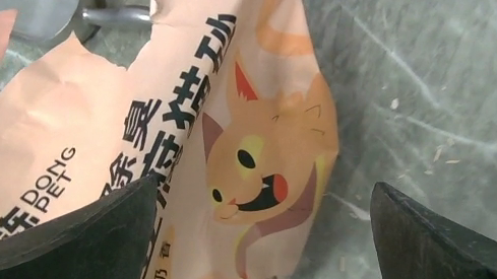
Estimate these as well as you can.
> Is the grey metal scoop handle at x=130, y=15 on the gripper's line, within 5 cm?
no
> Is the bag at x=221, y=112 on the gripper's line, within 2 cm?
no
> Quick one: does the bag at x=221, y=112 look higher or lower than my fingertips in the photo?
higher
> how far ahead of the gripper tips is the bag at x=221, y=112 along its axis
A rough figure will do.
6 cm
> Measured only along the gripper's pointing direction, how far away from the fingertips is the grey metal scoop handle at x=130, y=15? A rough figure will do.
20 cm
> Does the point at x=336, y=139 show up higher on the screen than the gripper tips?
yes
